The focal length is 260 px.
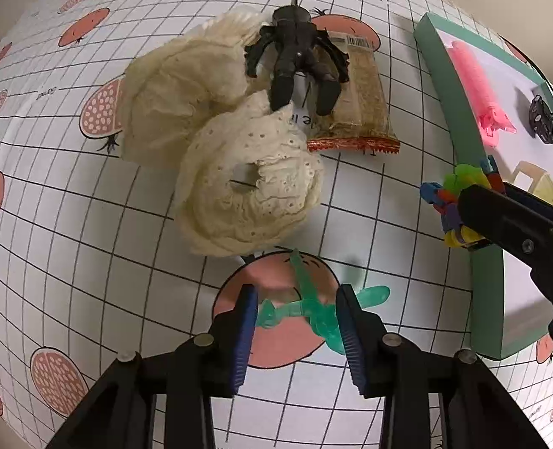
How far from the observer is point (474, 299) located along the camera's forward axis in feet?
0.441

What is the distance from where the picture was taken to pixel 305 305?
12.6 cm

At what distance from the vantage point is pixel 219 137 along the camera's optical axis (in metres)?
0.103

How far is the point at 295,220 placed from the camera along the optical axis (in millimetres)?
129

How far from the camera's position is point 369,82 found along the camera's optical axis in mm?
133

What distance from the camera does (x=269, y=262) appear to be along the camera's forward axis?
5.37 inches

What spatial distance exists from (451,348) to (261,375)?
12.7 cm

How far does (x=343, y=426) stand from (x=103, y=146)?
238mm

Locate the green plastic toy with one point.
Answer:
[312,307]

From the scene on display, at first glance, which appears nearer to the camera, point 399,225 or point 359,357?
point 359,357

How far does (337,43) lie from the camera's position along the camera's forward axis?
0.446 ft

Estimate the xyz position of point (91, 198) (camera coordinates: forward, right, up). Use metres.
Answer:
(0.137, -0.121, 0.017)

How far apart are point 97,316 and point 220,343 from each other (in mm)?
102

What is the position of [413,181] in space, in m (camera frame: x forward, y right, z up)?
(0.150, 0.088, 0.028)

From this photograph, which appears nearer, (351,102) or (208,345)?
(208,345)

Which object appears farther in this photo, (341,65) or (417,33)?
(417,33)

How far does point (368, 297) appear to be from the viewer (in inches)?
4.92

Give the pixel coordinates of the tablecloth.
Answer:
(63, 188)

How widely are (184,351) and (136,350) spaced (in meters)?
0.079
